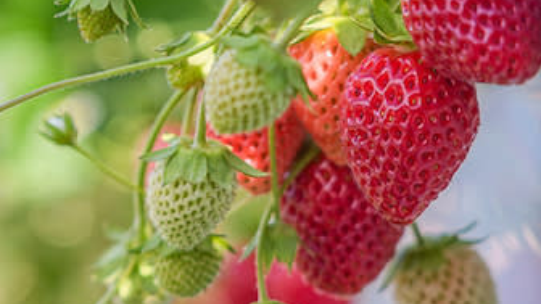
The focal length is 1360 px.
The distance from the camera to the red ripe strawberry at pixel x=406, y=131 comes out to 282 mm.
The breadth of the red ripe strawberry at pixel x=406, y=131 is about 28 mm.
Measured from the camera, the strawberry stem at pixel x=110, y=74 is 283 mm away.
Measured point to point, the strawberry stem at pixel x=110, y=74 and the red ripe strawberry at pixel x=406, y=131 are 63 mm apart.
